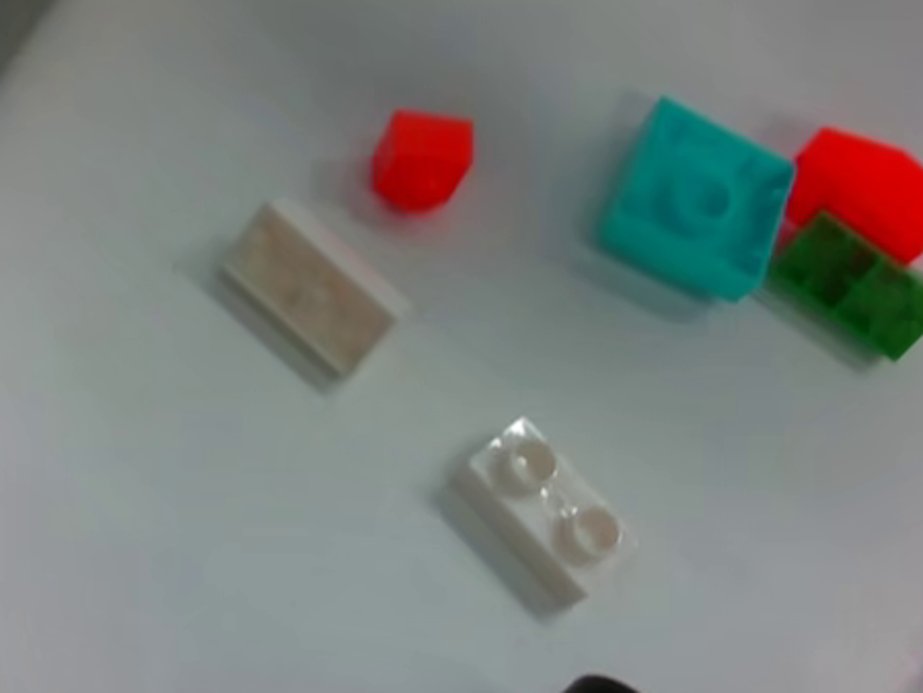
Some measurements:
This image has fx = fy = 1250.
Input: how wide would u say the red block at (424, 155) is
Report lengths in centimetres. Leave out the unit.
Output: 1.9
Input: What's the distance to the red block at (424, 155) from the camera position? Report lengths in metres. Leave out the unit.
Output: 0.236
